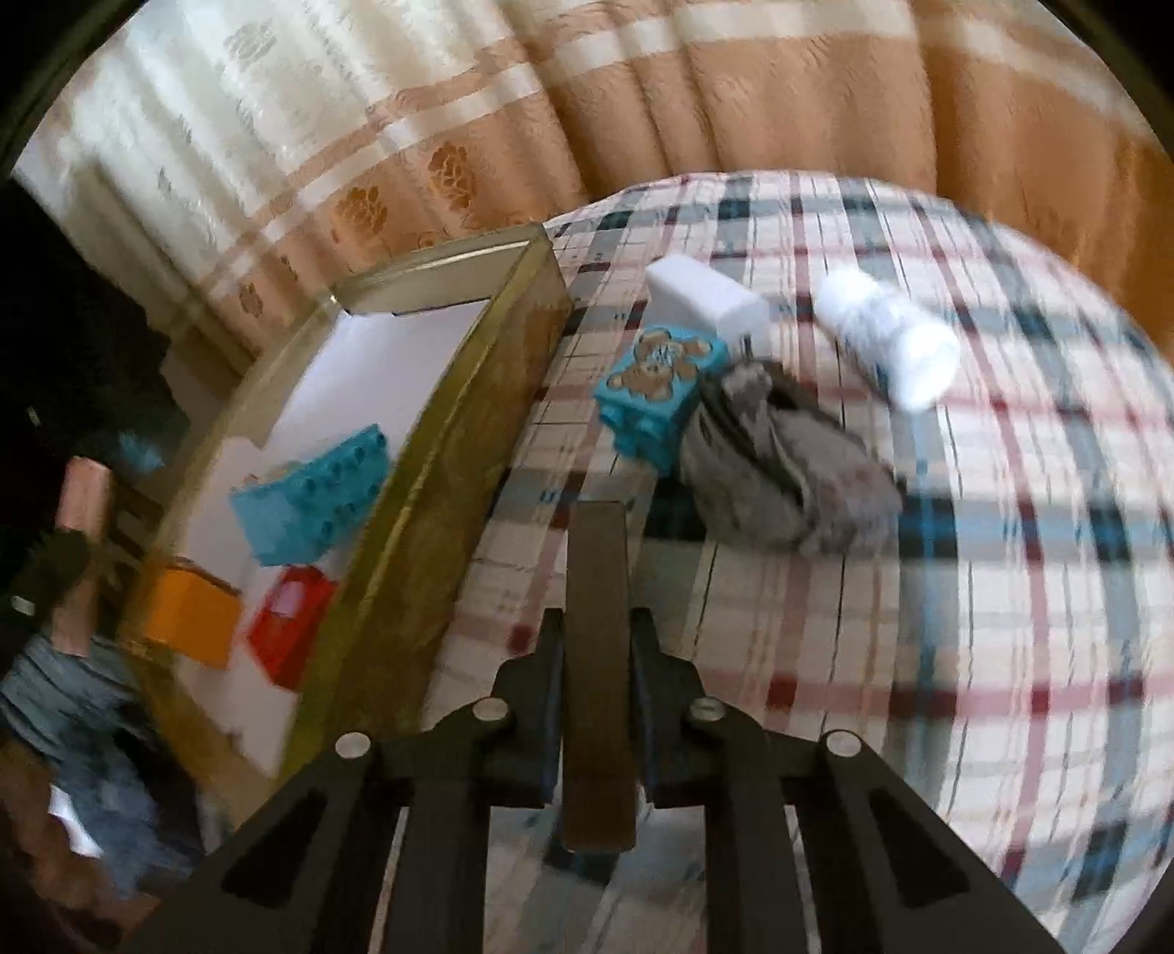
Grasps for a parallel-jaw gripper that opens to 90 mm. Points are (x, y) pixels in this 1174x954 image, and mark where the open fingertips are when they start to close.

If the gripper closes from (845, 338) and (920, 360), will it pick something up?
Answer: No

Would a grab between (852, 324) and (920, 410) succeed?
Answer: No

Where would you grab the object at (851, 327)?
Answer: [[779, 326], [984, 379]]

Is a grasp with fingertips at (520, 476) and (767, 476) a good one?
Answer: No

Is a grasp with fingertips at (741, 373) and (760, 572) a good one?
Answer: No

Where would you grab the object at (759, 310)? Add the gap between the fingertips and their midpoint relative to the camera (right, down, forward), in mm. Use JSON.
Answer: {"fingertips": [[587, 467], [806, 379]], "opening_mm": 84, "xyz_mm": [37, -28, 148]}

